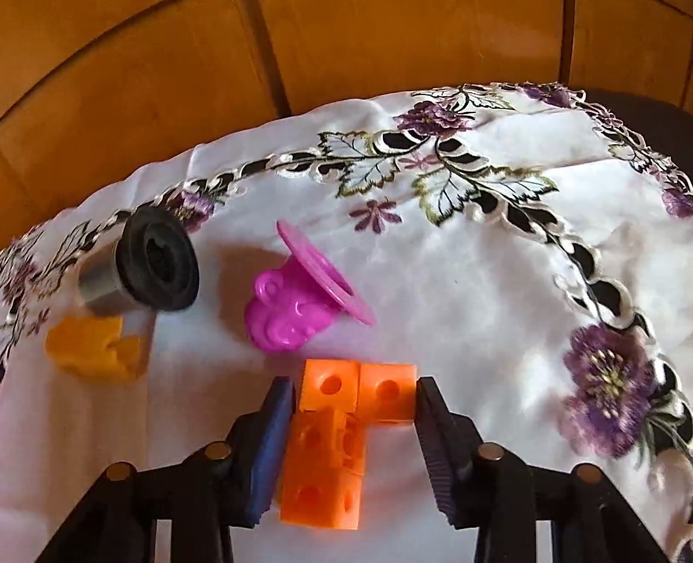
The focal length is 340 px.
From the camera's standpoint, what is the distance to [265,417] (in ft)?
0.303

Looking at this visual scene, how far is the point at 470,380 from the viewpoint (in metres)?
0.125

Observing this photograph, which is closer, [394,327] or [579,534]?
[579,534]

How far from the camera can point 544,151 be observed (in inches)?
8.29

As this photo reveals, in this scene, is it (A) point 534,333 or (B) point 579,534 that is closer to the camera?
(B) point 579,534

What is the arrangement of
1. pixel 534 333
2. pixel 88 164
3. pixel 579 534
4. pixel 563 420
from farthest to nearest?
pixel 88 164
pixel 534 333
pixel 563 420
pixel 579 534

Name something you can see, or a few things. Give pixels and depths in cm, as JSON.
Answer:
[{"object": "flowered white cloth", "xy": [473, 268], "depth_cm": 15.9}]

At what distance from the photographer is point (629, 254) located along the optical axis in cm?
14.5

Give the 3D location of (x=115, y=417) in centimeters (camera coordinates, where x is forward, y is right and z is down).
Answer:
(13.2, -11.5, 6.6)

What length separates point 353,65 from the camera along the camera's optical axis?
324mm

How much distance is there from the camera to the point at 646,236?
15.0 centimetres

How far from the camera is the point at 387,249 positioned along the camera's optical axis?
0.577 ft

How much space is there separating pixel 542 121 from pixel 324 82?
23.1cm

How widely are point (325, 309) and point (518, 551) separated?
0.104 metres

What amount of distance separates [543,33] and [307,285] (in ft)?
1.473

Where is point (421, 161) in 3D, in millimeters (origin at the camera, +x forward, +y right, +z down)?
(219, 50, -82)

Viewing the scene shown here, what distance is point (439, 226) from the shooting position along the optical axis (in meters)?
0.180

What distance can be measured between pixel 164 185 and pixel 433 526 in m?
0.306
